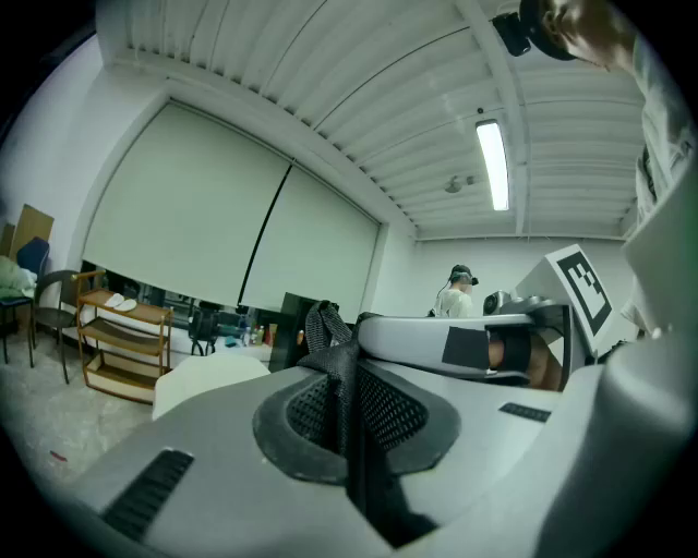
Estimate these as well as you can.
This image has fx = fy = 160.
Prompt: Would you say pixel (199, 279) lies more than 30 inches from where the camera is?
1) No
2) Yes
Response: 2) Yes

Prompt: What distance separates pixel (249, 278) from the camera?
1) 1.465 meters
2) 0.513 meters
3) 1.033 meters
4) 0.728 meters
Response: 1) 1.465 meters

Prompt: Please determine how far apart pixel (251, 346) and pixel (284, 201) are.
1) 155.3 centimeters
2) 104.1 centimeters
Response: 1) 155.3 centimeters

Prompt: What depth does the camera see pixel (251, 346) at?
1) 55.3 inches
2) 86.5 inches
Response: 1) 55.3 inches

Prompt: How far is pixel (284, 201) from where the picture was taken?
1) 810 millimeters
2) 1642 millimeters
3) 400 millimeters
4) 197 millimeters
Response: 2) 1642 millimeters

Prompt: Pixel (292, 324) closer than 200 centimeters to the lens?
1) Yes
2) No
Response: 1) Yes

